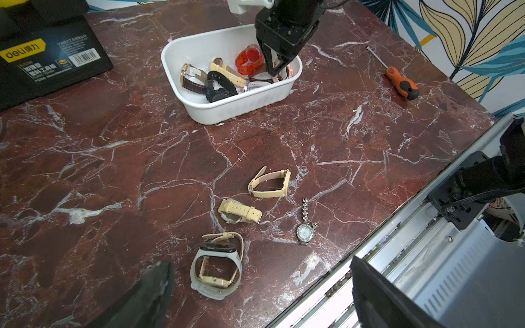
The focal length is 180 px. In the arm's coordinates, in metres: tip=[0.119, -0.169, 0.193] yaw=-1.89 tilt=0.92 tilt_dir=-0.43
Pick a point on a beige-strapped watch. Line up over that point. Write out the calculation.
Beige-strapped watch: at (217, 65)
Spot straight below the gripper: (242, 261)
Gap right in the image ≈ -0.067 m
Gap up in the image ≈ 0.329 m
Image right, in the arm's axes = (cos(yaw), sin(yaw)) = (cos(-1.89), sin(-1.89)) = (-0.314, -0.949)
Image up, in the arm's axes = (-sin(yaw), cos(yaw)) = (0.949, -0.314)
Move = gap right × image right + gap up × image up = -0.067 × (-0.314, -0.949) + 0.329 × (0.949, -0.314) = (0.333, -0.040) m
Target = tip + move = (0.119, -0.169) + (0.333, -0.040) = (0.452, -0.209) m
Length of the move = √(0.333² + (-0.040)²) = 0.335 m
Already lined up (within 0.02 m)? 0.335 ≥ 0.02, so no
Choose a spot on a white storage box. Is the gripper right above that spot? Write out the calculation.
White storage box: at (194, 49)
Spot straight below the gripper: (242, 261)
Gap right in the image ≈ -0.115 m
Gap up in the image ≈ 0.355 m
Image right, in the arm's axes = (cos(yaw), sin(yaw)) = (cos(-1.89), sin(-1.89)) = (-0.314, -0.949)
Image up, in the arm's axes = (-sin(yaw), cos(yaw)) = (0.949, -0.314)
Move = gap right × image right + gap up × image up = -0.115 × (-0.314, -0.949) + 0.355 × (0.949, -0.314) = (0.373, -0.002) m
Target = tip + move = (0.119, -0.169) + (0.373, -0.002) = (0.492, -0.171) m
Length of the move = √(0.373² + (-0.002)²) = 0.373 m
Lined up (within 0.02 m)? 0.373 ≥ 0.02, so no
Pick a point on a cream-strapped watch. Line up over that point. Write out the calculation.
Cream-strapped watch: at (283, 173)
Spot straight below the gripper: (242, 261)
Gap right in the image ≈ 0.062 m
Gap up in the image ≈ 0.124 m
Image right, in the arm's axes = (cos(yaw), sin(yaw)) = (cos(-1.89), sin(-1.89)) = (-0.314, -0.949)
Image up, in the arm's axes = (-sin(yaw), cos(yaw)) = (0.949, -0.314)
Move = gap right × image right + gap up × image up = 0.062 × (-0.314, -0.949) + 0.124 × (0.949, -0.314) = (0.098, -0.098) m
Target = tip + move = (0.119, -0.169) + (0.098, -0.098) = (0.217, -0.267) m
Length of the move = √(0.098² + (-0.098)²) = 0.139 m
Already lined up (within 0.02 m)? 0.139 ≥ 0.02, so no
